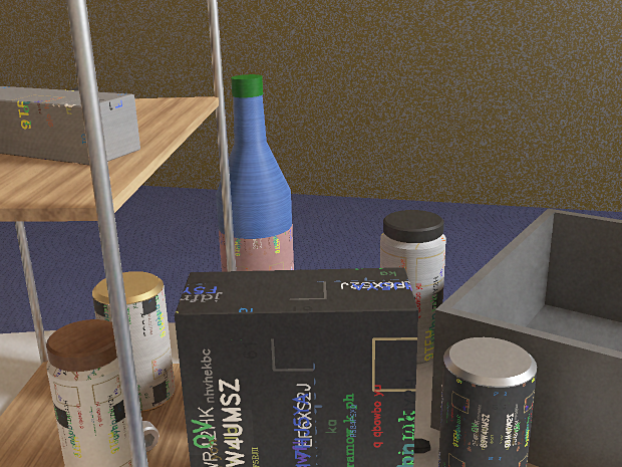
Input: How much farther from the camera is pixel (452,283) than the can at (486,414)? In centimetres, please.
Output: 198.1 cm.
Input: Please tell me the depth of pixel (144,171) as seen from the camera. In centimetres, please.
Output: 42.2 cm.
Input: I'm checking: the box at (18,121) further than 20 cm from the camera?
Output: Yes.
Input: Depth reading at the jar at (89,405)? In centimetres, please.
Output: 50.8 cm.
Input: Quick one: depth of pixel (178,294)? In centimetres, please.
Output: 245.8 cm.
